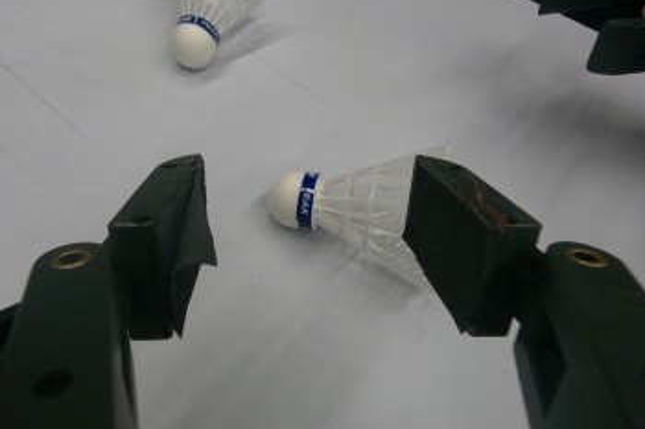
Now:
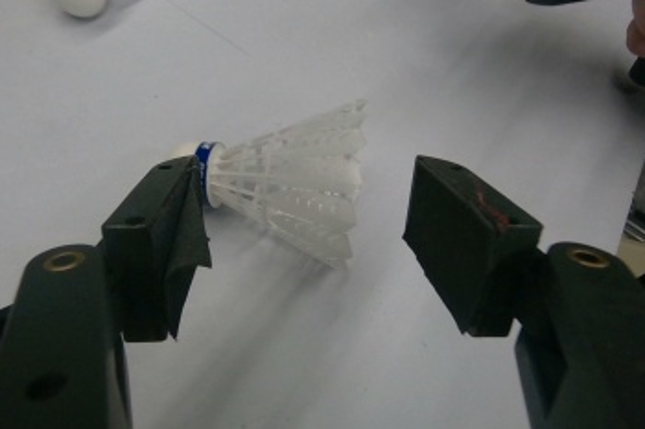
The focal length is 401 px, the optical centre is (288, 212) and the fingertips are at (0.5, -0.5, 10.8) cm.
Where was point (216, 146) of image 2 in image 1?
[319, 176]
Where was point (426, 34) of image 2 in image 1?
[482, 98]
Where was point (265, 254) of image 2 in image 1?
[354, 277]
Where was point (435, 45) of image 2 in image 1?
[491, 108]
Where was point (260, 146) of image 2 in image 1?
[363, 176]
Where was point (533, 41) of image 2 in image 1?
[578, 109]
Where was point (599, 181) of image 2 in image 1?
out of view
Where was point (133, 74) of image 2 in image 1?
[235, 116]
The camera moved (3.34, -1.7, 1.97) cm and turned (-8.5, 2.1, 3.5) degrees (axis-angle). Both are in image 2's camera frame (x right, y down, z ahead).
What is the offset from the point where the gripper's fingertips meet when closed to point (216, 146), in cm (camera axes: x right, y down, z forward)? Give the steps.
Same point in image 1: (319, 176)
Lens distortion: small
With the camera's turn undone = (319, 176) rotated by (8.5, -2.1, -3.5) degrees = (301, 113)
Disparity in x = 301 − 216 = 85 px
Pixels from centre = 301 − 288 = 13 px
Depth = (focal length × move right − pixels from centre × move ahead) ÷ disparity = (401 × 3.34 − 13 × 1.97) ÷ 85 = (1339.34 − 25.61) ÷ 85 = 1313.73 ÷ 85 = 15.5 cm
Right of the camera = (x − centre x) × depth ÷ focal length = (216 − 288) × 15.5 ÷ 401 = -2.8 cm
Down from the camera = (y − centre y) × depth ÷ focal length = (146 − 212) × 15.5 ÷ 401 = -2.6 cm
From the fingertips = (right, down, depth) − fingertips = (-2.8, -2.6, 15.5) − (0.5, -0.5, 10.8) = (-3.3, -2.1, 4.7) cm
Between the fingers? no
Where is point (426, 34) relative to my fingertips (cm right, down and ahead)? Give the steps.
Same point in image 1: (482, 98)
Lens distortion: small
With the camera's turn undone = (482, 98) rotated by (8.5, -2.1, -3.5) degrees = (465, 21)
Disparity in x = 465 − 426 = 39 px
Pixels from centre = 465 − 288 = 177 px
Depth = (focal length × move right − pixels from centre × move ahead) ÷ disparity = (401 × 3.34 − 177 × 1.97) ÷ 39 = (1339.34 − 348.69) ÷ 39 = 990.65 ÷ 39 = 25.4 cm
Right of the camera = (x − centre x) × depth ÷ focal length = (426 − 288) × 25.4 ÷ 401 = 8.7 cm
Down from the camera = (y − centre y) × depth ÷ focal length = (34 − 212) × 25.4 ÷ 401 = -11.3 cm
From the fingertips = (right, down, depth) − fingertips = (8.7, -11.3, 25.4) − (0.5, -0.5, 10.8) = (8.2, -10.8, 14.6) cm
Between the fingers? no
